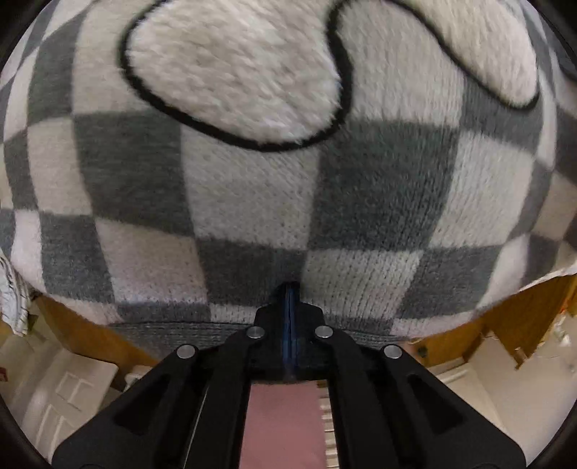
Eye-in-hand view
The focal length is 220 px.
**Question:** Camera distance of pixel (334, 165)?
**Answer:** 6.9 centimetres.

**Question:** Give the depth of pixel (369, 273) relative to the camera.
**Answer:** 9.3 centimetres.

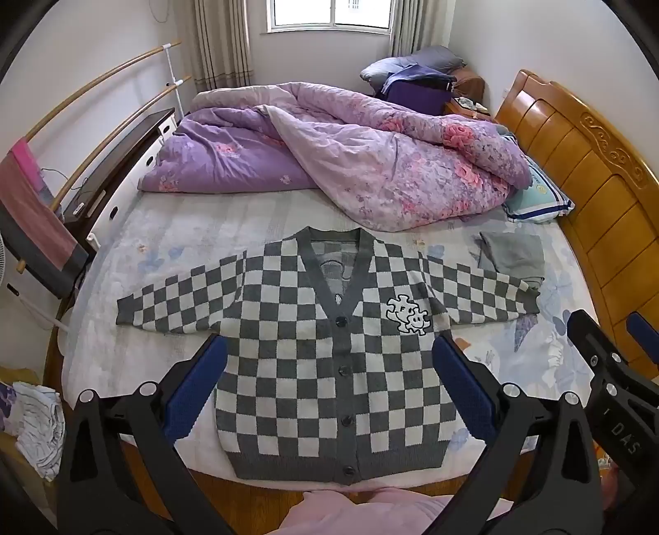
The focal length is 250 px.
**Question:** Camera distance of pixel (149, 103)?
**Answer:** 140.7 centimetres.

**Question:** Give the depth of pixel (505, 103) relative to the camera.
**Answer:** 120.1 centimetres.

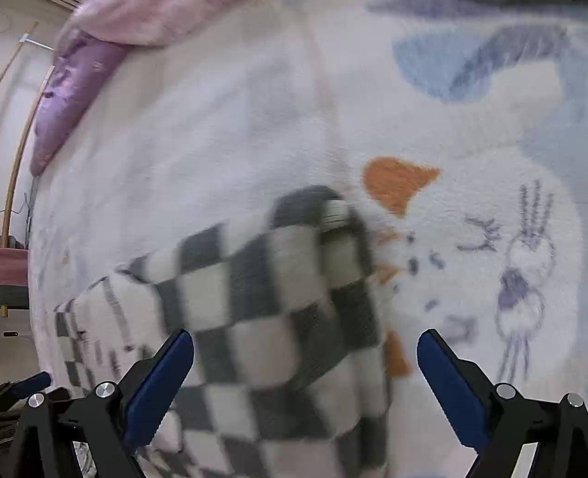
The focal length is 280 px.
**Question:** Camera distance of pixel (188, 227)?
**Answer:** 26.9 centimetres.

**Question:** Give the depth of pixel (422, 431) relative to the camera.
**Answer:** 15.7 centimetres.

